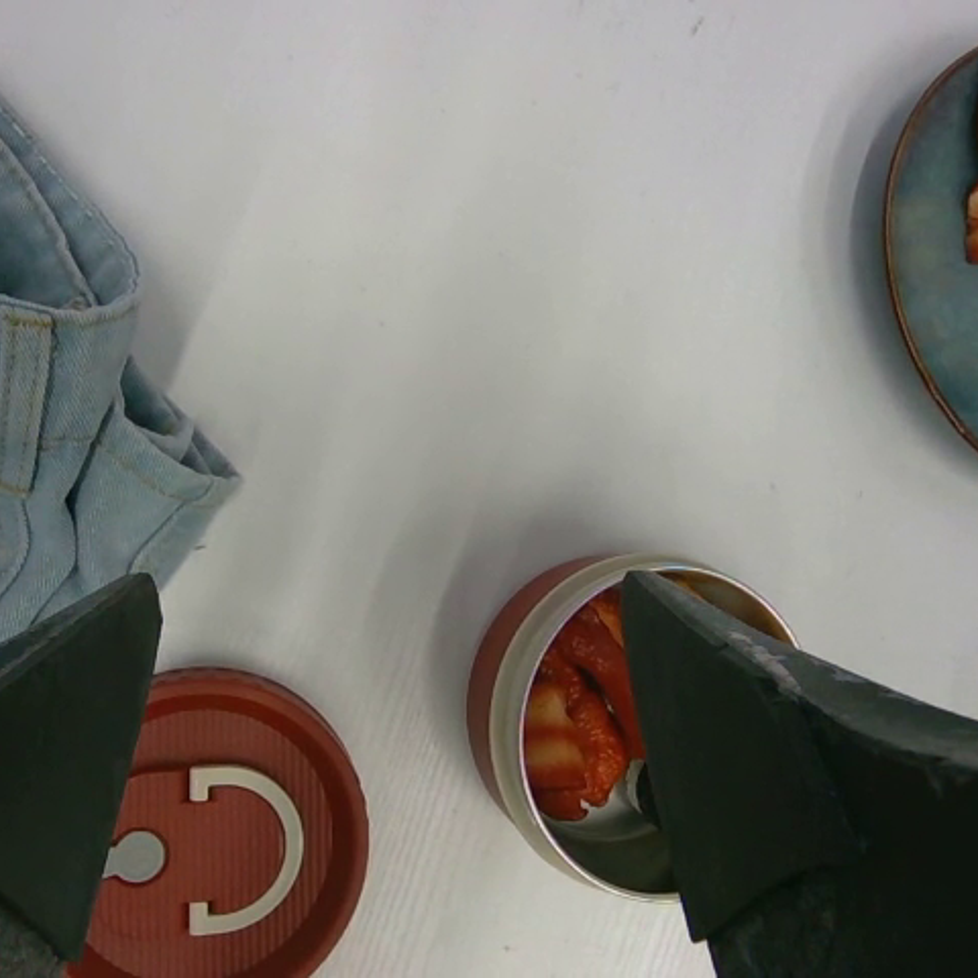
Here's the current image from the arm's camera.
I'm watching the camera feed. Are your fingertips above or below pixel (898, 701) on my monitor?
Above
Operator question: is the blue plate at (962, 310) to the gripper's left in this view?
No
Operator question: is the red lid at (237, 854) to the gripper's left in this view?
Yes
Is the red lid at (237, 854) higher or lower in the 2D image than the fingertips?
Lower
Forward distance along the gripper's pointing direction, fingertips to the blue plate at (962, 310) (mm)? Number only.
201
